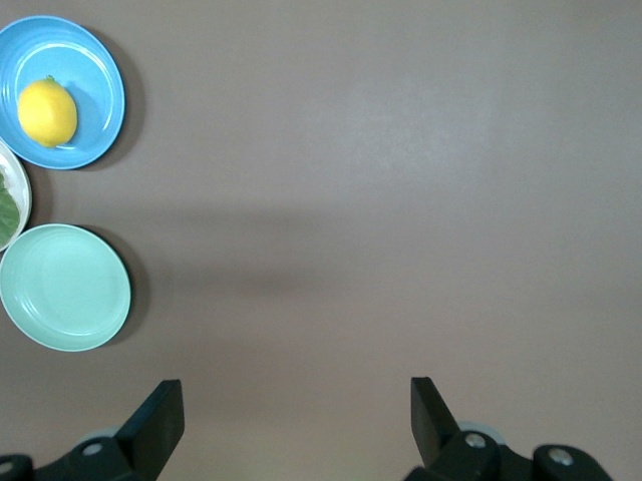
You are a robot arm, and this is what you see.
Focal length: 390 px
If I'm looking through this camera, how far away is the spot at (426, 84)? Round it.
In camera coordinates, the spot at (426, 84) has a depth of 21 inches.
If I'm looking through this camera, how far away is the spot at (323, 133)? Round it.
In camera coordinates, the spot at (323, 133) has a depth of 21 inches.
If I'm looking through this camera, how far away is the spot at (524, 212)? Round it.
In camera coordinates, the spot at (524, 212) has a depth of 22 inches.
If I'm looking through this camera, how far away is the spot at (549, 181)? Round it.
In camera coordinates, the spot at (549, 181) has a depth of 22 inches.
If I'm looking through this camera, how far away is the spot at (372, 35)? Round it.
In camera coordinates, the spot at (372, 35) has a depth of 20 inches.
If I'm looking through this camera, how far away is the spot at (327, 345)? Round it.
In camera coordinates, the spot at (327, 345) has a depth of 24 inches.
